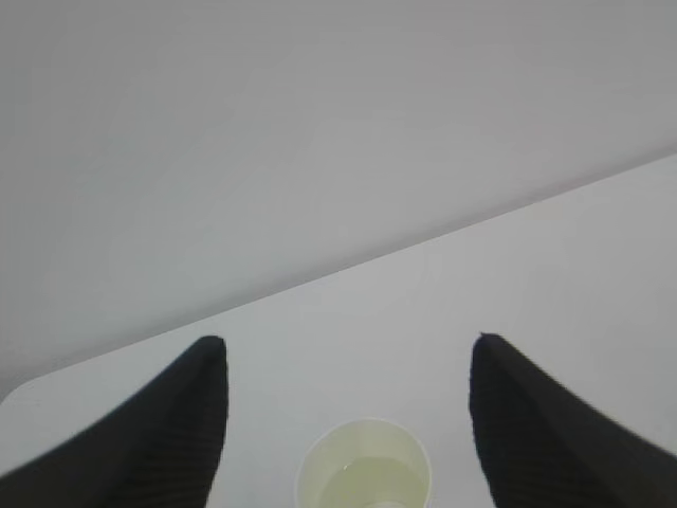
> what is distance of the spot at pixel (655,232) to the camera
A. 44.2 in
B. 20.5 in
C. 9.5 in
B
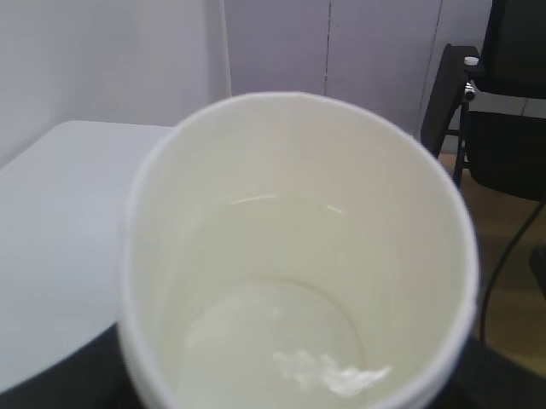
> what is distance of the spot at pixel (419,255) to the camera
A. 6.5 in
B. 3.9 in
B
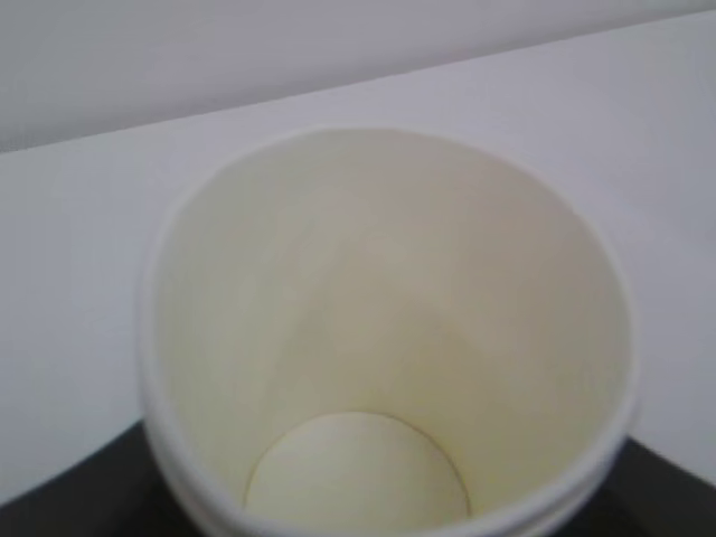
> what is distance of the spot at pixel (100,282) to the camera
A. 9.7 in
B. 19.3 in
A
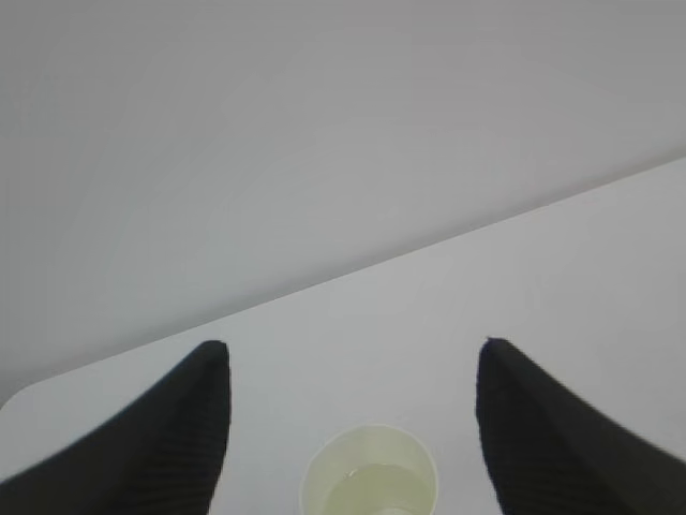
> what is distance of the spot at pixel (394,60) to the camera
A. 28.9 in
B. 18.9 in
B
